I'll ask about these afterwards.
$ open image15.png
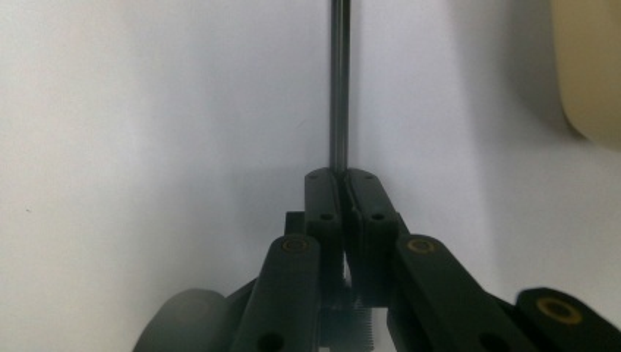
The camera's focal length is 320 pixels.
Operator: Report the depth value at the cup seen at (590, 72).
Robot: roughly 3.1 in
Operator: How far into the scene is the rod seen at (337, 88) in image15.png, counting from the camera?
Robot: roughly 4.0 in
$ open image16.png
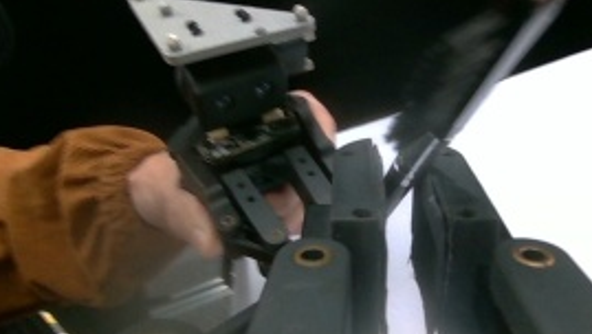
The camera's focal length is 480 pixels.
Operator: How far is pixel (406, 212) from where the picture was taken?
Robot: roughly 14.8 in
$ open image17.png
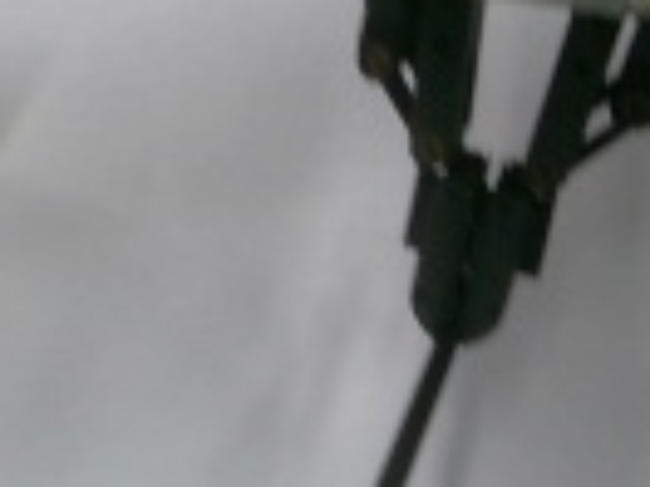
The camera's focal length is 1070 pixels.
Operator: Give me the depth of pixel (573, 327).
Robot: roughly 13.3 in
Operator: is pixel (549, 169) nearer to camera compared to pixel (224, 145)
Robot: yes
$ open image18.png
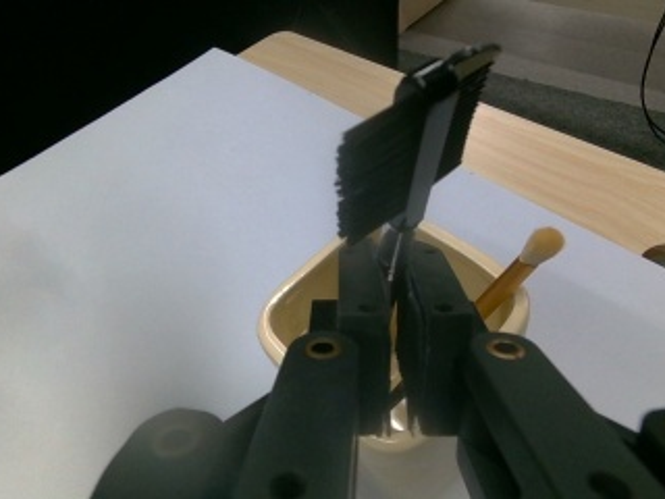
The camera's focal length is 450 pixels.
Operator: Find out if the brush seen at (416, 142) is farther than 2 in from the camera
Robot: yes
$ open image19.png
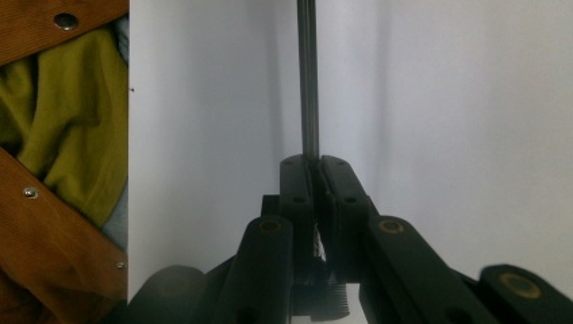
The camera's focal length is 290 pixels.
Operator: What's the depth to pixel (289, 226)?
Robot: roughly 2.6 in
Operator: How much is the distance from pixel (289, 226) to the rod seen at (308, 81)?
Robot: roughly 2.0 in
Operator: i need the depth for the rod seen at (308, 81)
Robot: roughly 3.7 in
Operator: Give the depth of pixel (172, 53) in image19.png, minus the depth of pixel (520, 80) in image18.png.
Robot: -51.9 in
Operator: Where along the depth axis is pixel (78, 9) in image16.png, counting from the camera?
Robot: roughly 40.2 in
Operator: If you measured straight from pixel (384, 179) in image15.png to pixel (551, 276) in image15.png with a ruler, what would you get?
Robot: roughly 2.7 in
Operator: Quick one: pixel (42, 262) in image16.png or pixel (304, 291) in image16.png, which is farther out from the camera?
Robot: pixel (42, 262) in image16.png
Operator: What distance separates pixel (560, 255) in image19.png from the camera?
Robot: roughly 6.1 in
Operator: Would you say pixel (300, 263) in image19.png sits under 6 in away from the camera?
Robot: yes
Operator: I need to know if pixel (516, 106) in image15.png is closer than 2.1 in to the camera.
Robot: no
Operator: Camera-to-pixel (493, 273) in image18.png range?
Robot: roughly 6.6 in
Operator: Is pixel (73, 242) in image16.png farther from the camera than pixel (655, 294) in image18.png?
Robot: yes
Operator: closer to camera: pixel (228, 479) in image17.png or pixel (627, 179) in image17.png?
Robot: pixel (228, 479) in image17.png
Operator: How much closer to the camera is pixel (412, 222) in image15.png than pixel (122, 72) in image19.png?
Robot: 4.9 in
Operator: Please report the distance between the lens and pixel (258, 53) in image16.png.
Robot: roughly 8.6 in
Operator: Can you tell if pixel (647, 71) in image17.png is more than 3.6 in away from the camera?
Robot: yes
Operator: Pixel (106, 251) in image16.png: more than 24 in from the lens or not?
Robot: no
